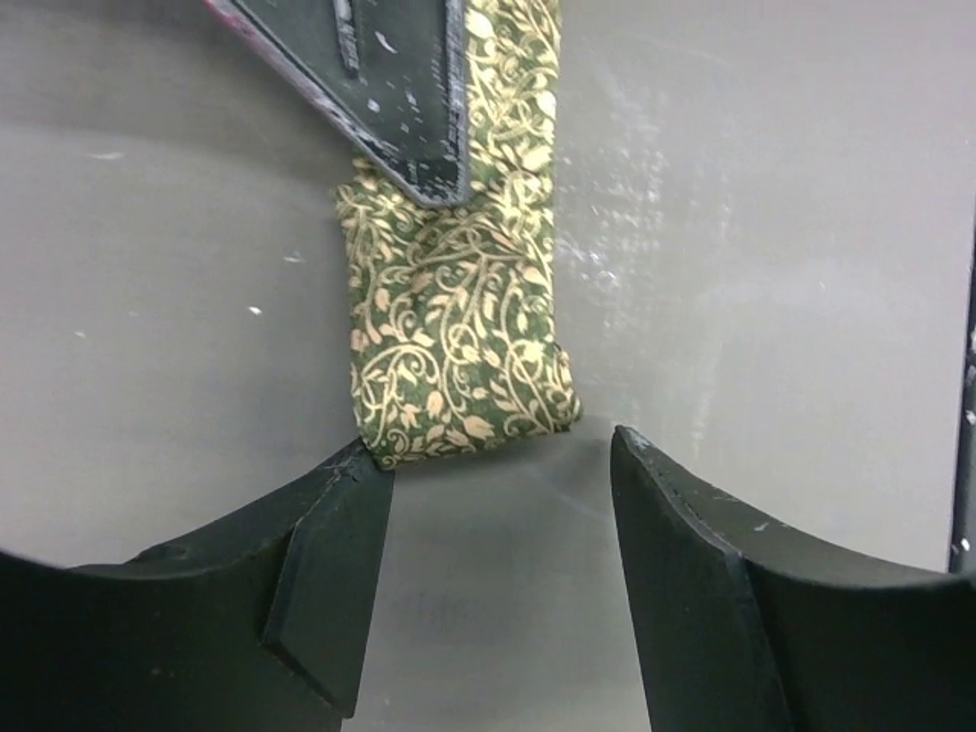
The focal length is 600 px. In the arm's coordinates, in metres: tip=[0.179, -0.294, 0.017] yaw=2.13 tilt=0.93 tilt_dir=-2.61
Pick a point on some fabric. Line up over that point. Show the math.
Fabric: pixel (459, 362)
Spot straight below the gripper: (499, 443)
Gap right in the image ≈ -0.009 m
Gap up in the image ≈ 0.019 m
Image right, in the arm's axes = (cos(yaw), sin(yaw)) = (cos(2.13), sin(2.13)) = (-0.531, 0.848)
Image up, in the arm's axes = (-sin(yaw), cos(yaw)) = (-0.848, -0.531)
Move = gap right × image right + gap up × image up = -0.009 × (-0.531, 0.848) + 0.019 × (-0.848, -0.531) = (-0.011, -0.018) m
Goal = tip + move = (0.179, -0.294) + (-0.011, -0.018) = (0.168, -0.312) m
Distance to move = √((-0.011)² + (-0.018)²) = 0.021 m
Lined up before moving (within 0.02 m)? 0.021 ≥ 0.02, so no
